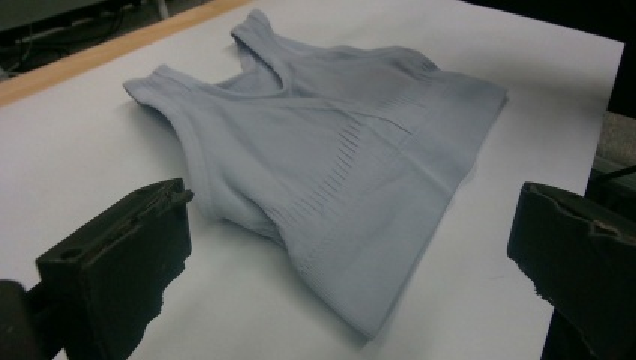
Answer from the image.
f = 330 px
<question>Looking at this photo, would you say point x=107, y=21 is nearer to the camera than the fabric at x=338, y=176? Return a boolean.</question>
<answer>False</answer>
